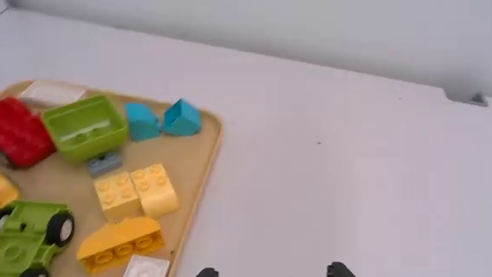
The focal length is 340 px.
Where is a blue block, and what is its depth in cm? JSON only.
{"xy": [182, 117], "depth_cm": 37.7}
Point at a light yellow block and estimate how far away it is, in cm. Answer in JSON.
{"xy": [159, 201], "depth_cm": 31.5}
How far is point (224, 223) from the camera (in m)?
0.33
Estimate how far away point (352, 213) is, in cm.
35.2
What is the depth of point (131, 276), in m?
0.27
